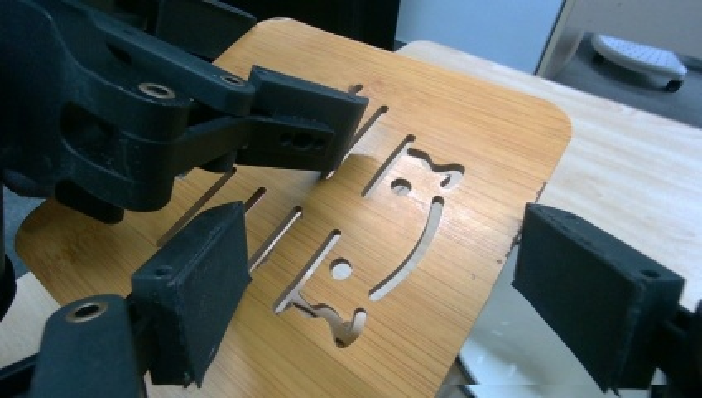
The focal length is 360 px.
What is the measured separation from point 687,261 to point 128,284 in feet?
1.256

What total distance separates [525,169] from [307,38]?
105 mm

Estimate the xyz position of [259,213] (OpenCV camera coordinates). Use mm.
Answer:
(-26, 4, 103)

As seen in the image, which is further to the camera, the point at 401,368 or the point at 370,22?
the point at 370,22

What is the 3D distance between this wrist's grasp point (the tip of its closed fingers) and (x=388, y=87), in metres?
0.044

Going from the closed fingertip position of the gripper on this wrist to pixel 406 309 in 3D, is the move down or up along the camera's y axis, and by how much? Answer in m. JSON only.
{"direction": "down", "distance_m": 0.019}

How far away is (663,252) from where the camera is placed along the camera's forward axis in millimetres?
291

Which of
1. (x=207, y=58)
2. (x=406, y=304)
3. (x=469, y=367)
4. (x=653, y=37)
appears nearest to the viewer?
(x=406, y=304)

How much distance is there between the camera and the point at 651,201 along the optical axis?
331 millimetres

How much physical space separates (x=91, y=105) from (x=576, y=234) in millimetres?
94

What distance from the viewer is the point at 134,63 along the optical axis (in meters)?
0.072

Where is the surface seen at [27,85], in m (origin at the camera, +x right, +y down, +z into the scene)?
(-0.058, -0.020, 0.065)

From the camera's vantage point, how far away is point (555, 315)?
7.7 cm

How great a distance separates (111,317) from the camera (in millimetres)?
54

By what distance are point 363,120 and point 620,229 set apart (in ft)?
1.005

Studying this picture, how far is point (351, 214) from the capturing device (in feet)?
0.318

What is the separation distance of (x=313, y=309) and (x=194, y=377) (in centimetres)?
3.1

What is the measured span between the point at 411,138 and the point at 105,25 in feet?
0.251

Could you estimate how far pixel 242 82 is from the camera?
0.076 m

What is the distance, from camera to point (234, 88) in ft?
0.243

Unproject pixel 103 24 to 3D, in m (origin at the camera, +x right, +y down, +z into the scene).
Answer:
(-0.047, -0.034, 0.069)

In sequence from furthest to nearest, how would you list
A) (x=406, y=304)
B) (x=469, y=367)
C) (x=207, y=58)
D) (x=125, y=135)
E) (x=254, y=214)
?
(x=469, y=367) > (x=207, y=58) > (x=254, y=214) > (x=406, y=304) > (x=125, y=135)

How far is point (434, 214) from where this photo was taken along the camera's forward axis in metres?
0.092

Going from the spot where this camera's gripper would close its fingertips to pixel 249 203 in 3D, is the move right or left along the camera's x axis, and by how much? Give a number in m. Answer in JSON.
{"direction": "left", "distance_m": 0.038}

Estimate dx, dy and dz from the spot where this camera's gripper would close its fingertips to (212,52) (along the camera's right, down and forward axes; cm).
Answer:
(-7.2, -7.4, 5.1)

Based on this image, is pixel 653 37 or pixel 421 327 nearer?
pixel 421 327
